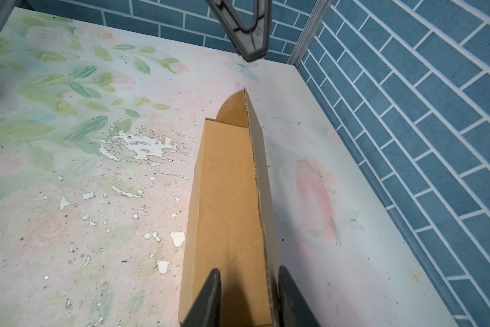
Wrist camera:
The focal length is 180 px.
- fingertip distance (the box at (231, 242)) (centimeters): 2.1
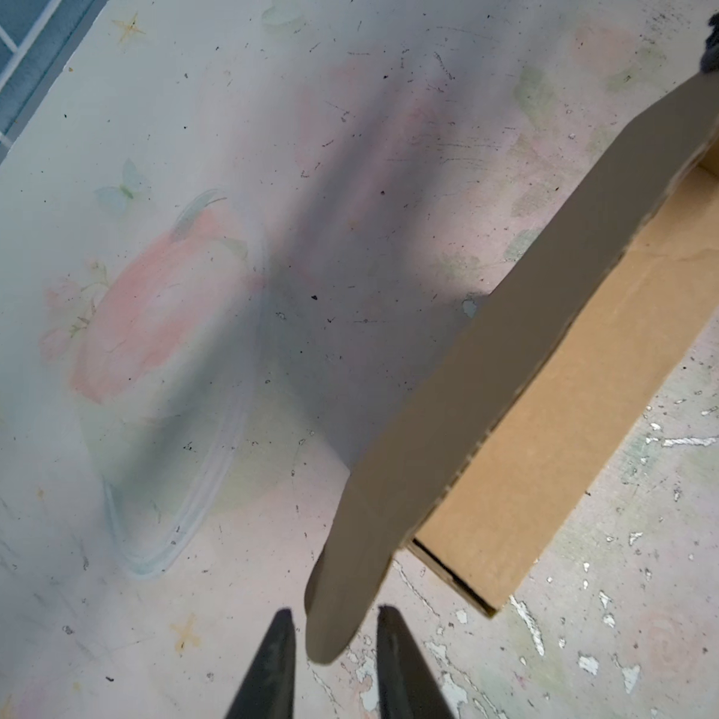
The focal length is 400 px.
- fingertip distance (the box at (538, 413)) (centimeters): 8.5
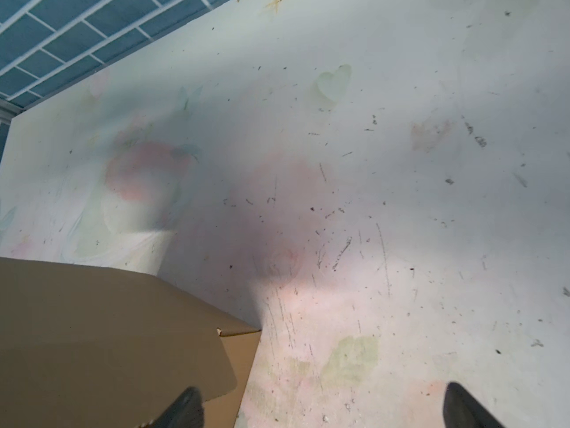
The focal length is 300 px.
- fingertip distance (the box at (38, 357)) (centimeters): 11.4
